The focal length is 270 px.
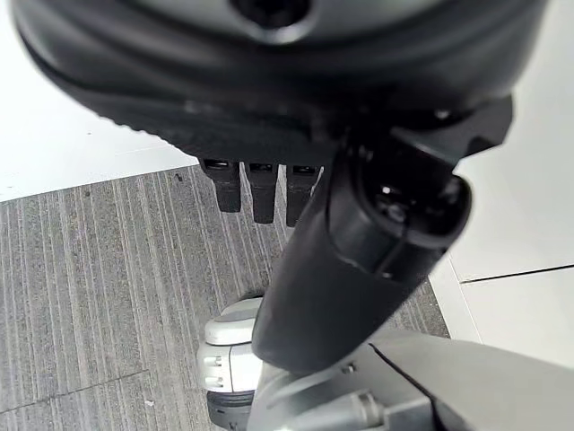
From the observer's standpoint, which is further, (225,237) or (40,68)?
(225,237)

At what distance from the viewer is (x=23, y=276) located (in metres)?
0.570

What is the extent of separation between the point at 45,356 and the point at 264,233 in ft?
1.645

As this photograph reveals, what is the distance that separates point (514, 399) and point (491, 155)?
46.2 cm

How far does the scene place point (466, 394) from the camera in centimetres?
6.5

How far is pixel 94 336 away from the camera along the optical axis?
56.3 cm

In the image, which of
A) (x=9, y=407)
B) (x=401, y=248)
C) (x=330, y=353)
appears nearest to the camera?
(x=401, y=248)

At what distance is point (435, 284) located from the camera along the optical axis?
67.7 centimetres

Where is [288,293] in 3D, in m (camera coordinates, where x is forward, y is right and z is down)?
(0.067, -0.003, 0.017)

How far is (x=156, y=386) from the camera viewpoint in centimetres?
55.6

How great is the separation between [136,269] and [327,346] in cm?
64.5

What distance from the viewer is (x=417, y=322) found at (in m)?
0.639

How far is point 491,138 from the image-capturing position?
5.6 cm

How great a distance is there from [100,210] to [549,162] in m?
0.812

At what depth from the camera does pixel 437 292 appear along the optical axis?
670mm

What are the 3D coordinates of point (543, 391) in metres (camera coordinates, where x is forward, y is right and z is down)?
(0.063, 0.056, 0.038)

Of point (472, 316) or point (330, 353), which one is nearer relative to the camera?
point (330, 353)

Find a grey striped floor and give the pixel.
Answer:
(98, 269)
